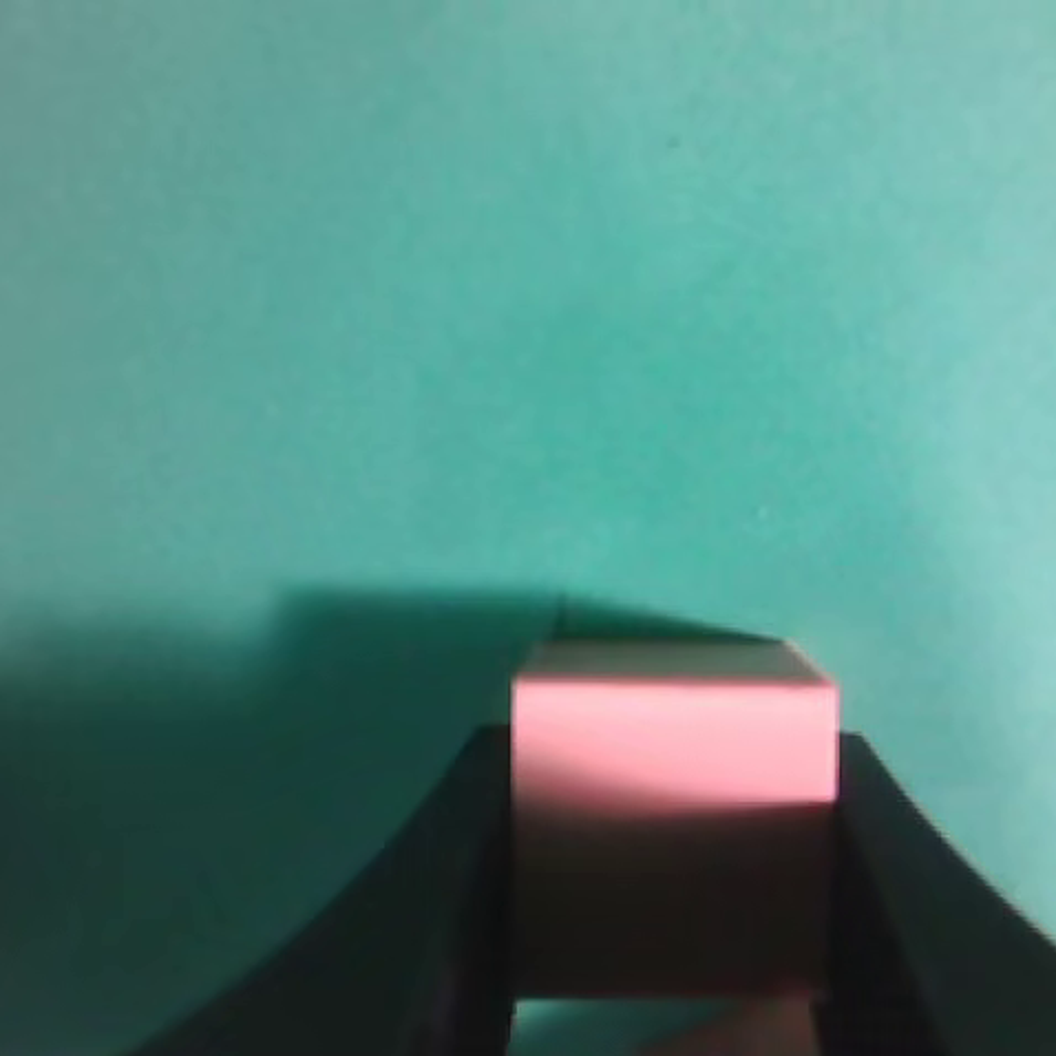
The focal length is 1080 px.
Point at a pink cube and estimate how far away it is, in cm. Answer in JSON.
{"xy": [674, 763], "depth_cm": 10.0}
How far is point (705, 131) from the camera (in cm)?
11.9
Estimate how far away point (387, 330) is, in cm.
12.2
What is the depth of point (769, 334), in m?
0.12
